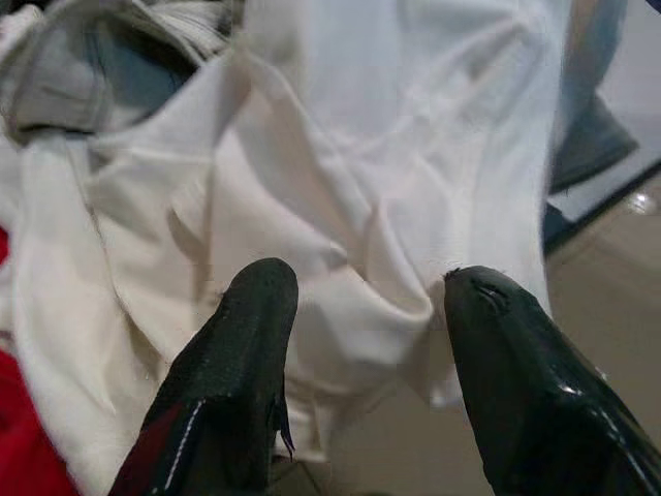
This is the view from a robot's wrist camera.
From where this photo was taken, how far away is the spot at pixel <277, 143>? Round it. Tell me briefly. The spot at pixel <277, 143> sits 12 cm from the camera.
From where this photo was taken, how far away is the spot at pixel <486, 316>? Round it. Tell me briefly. The spot at pixel <486, 316> sits 8 cm from the camera.
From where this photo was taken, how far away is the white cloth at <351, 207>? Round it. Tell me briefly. The white cloth at <351, 207> sits 11 cm from the camera.
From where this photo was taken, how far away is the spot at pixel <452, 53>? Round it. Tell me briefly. The spot at pixel <452, 53> sits 13 cm from the camera.
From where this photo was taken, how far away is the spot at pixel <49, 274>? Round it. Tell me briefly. The spot at pixel <49, 274> sits 18 cm from the camera.
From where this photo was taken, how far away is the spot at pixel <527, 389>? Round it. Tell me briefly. The spot at pixel <527, 389> sits 6 cm from the camera.
